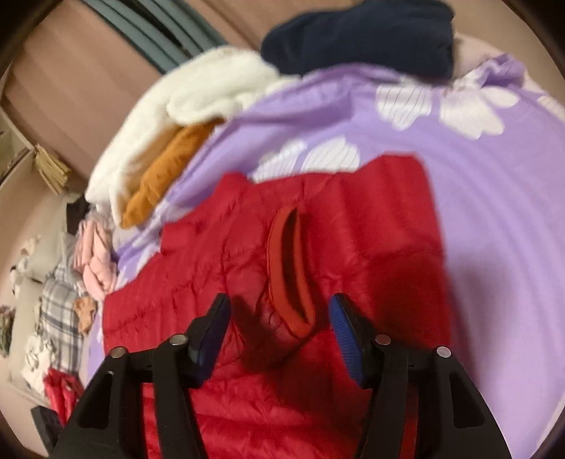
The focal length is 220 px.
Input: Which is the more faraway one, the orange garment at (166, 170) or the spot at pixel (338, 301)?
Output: orange garment at (166, 170)
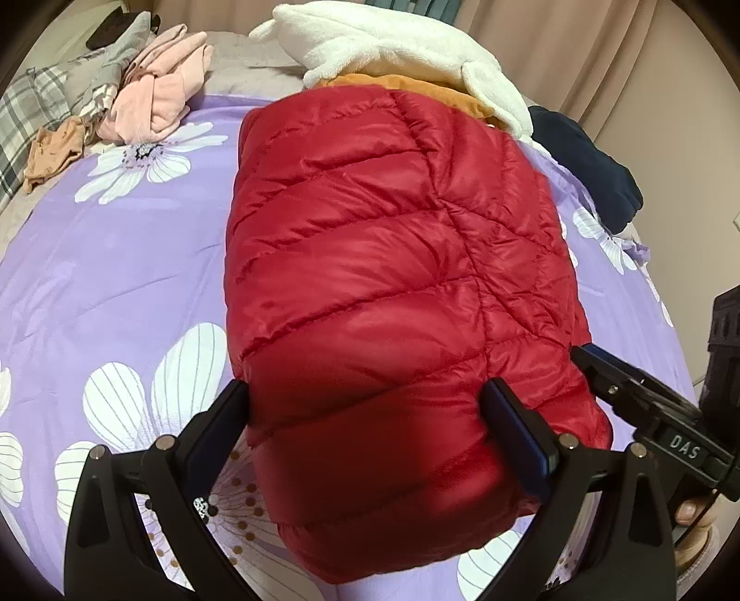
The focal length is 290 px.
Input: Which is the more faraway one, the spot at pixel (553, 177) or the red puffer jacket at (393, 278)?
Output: spot at pixel (553, 177)
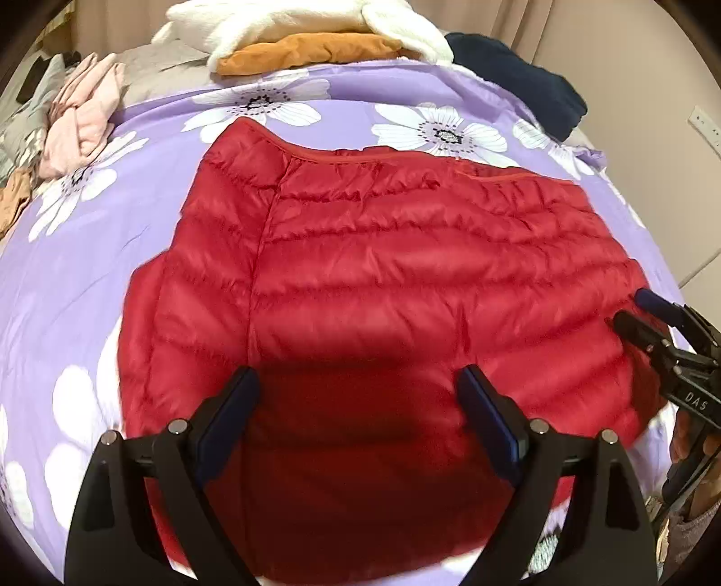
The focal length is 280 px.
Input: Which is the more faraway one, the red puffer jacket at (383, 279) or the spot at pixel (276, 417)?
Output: red puffer jacket at (383, 279)
